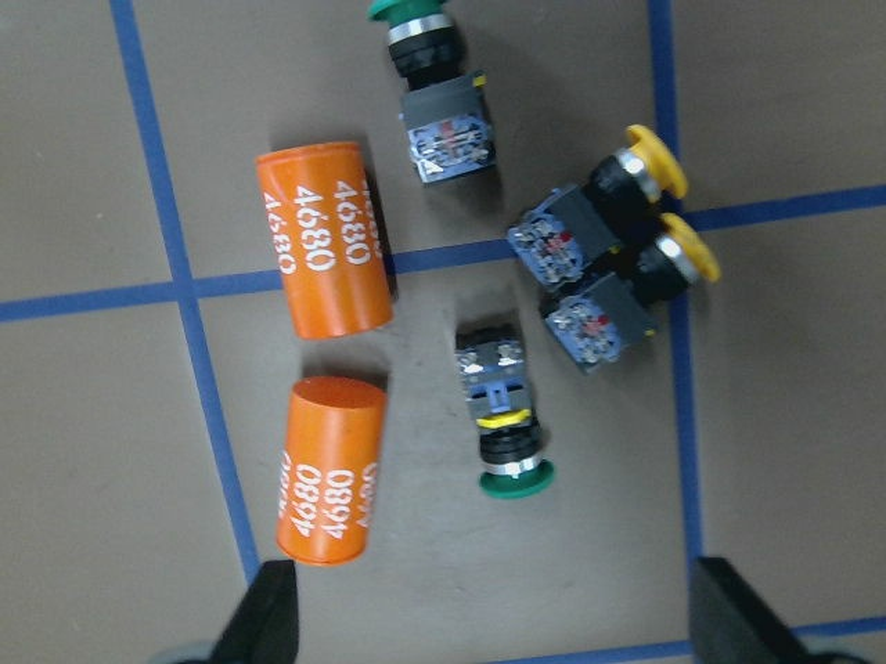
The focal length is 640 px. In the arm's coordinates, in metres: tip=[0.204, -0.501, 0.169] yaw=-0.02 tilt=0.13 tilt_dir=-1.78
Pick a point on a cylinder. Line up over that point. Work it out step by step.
Cylinder: at (314, 190)
Where the gripper would land: (481, 393)
Offset right in the picture ≈ -0.068 m
Offset up in the picture ≈ 0.092 m
Picture right, in the arm's axes = (cos(yaw), sin(yaw)) = (cos(-0.02), sin(-0.02)) = (1.000, -0.020)
Picture up, in the arm's axes = (-sin(yaw), cos(yaw)) = (0.020, 1.000)
Move = offset right × picture right + offset up × picture up = -0.068 × (1.000, -0.020) + 0.092 × (0.020, 1.000) = (-0.066, 0.093) m
New position = tip + move = (0.204, -0.501) + (-0.066, 0.093) = (0.138, -0.408) m
Distance to move = √((-0.066)² + 0.093²) = 0.114 m
Lined up before the move (within 0.02 m)? 0.114 ≥ 0.02, so no
